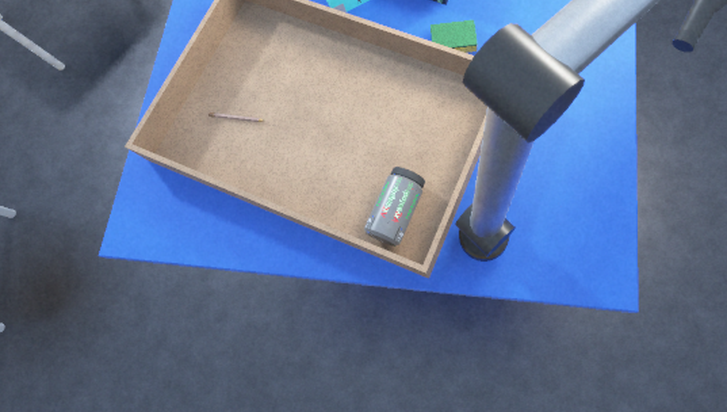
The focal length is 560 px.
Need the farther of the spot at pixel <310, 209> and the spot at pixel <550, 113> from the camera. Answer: The spot at pixel <310, 209>
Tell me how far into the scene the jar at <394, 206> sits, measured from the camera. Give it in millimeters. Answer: 956 mm
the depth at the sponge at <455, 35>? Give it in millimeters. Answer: 1063 mm
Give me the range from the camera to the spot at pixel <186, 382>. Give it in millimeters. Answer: 1822 mm
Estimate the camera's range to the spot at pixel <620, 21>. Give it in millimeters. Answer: 430 mm
